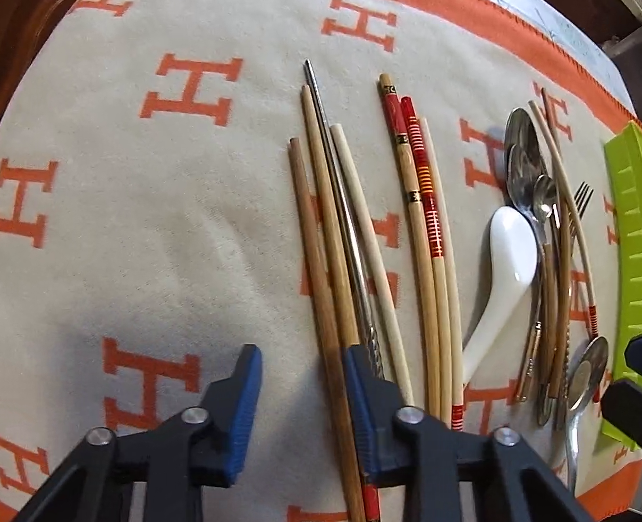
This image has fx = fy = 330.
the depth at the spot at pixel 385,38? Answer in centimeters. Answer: About 16 centimetres.
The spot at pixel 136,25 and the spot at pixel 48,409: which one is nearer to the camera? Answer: Should be the spot at pixel 48,409.
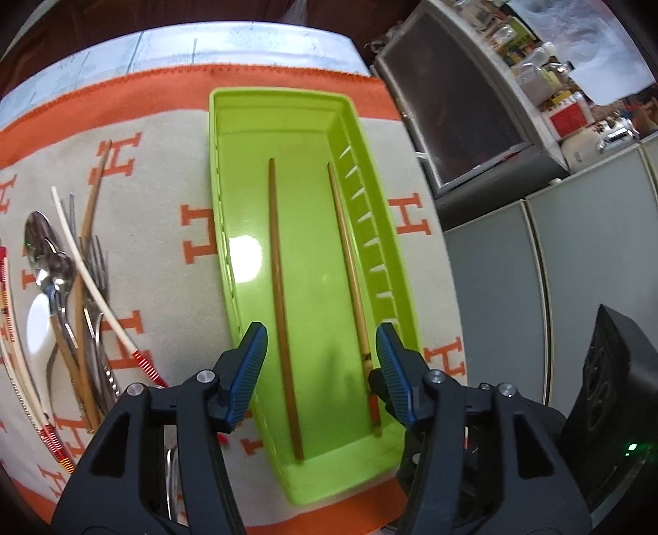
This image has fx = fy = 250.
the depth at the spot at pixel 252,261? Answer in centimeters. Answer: About 17 centimetres.
